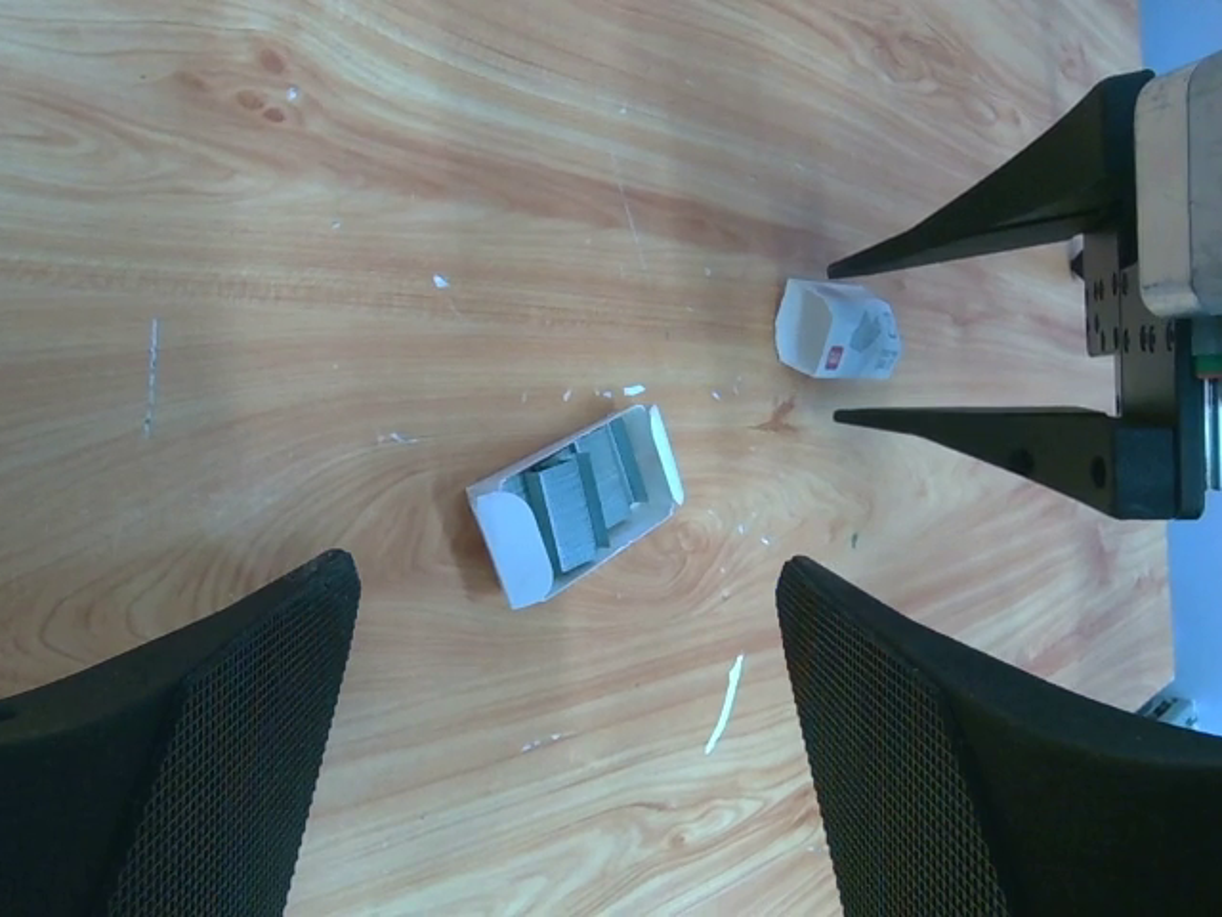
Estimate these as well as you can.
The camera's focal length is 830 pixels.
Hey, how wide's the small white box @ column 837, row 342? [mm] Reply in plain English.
The real-world width of the small white box @ column 837, row 342 is close to 33 mm.

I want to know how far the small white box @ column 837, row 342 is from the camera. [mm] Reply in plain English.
The small white box @ column 837, row 342 lies at roughly 284 mm from the camera.

